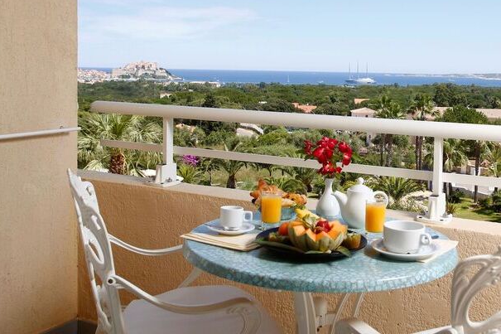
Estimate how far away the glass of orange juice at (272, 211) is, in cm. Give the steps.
Edges: (271, 192), (271, 225)
Physical size ≈ 9.3 cm
Size in pixels = 225 − 192 = 33 px
Focal length ≈ 590 px
Depth = focal length × physical size / size in pixels = 590 × 9.3 / 33 = 166.3 cm
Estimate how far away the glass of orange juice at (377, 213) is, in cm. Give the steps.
Edges: (381, 193), (376, 233)
Physical size ≈ 11.1 cm
Size in pixels = √((381 − 376)² + (233 − 193)²) = 40 px
Depth = focal length × physical size / size in pixels = 590 × 11.1 / 40 = 163.7 cm
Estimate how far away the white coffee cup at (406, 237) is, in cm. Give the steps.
Edges: (382, 237), (431, 237)
Physical size ≈ 11.8 cm
Size in pixels = 431 − 382 = 49 px
Depth = focal length × physical size / size in pixels = 590 × 11.8 / 49 = 142.1 cm
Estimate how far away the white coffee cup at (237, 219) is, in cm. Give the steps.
Edges: (219, 217), (251, 217)
Physical size ≈ 8.8 cm
Size in pixels = 251 − 219 = 32 px
Depth = focal length × physical size / size in pixels = 590 × 8.8 / 32 = 162.2 cm
